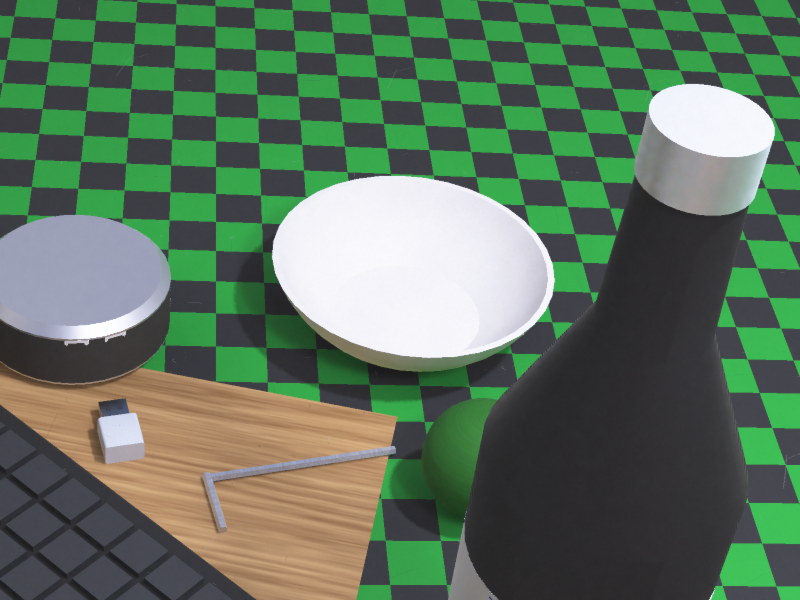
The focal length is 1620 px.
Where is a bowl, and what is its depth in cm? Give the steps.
Position in the image: (412, 271)
Opposite edges: (273, 252), (551, 295)
Apparent size = √((551 − 273)² + (295 − 252)²) = 281 px
Actual size ≈ 12.9 cm
Depth = focal length × actual size ÷ apparent size = 1620 × 12.9 ÷ 281 = 74.4 cm
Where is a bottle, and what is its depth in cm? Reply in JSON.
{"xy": [631, 392], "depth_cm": 41.5}
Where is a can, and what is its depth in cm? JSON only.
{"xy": [81, 299], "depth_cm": 70.7}
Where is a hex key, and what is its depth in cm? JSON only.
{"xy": [280, 468], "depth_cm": 68.9}
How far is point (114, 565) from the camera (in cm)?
62.2
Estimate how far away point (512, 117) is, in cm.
91.7
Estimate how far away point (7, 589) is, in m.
0.61
